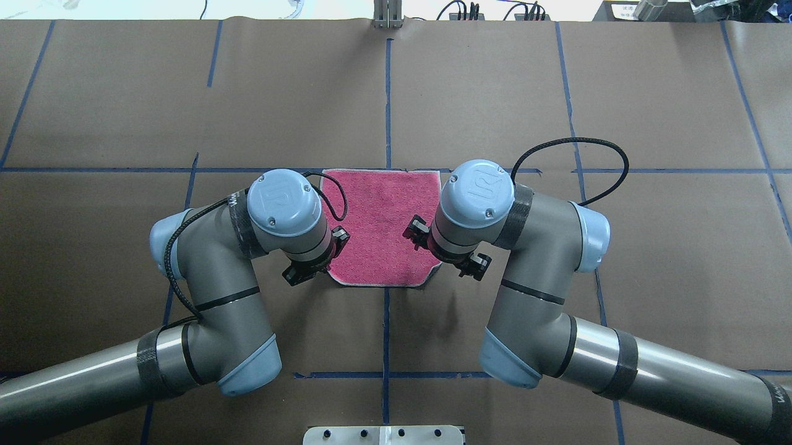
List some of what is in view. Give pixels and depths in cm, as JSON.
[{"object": "aluminium frame post", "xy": [387, 13], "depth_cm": 99.1}]
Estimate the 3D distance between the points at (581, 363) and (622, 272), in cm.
42.0
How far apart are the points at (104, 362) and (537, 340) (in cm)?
47.3
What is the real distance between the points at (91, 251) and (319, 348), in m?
0.481
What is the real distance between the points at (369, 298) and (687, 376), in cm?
49.6
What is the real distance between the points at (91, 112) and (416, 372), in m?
0.874
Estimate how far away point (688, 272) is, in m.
0.824
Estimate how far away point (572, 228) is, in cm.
48.3
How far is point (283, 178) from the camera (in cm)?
48.9
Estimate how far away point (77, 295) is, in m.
0.798
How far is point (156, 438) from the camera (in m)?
0.714
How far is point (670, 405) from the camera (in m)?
0.468
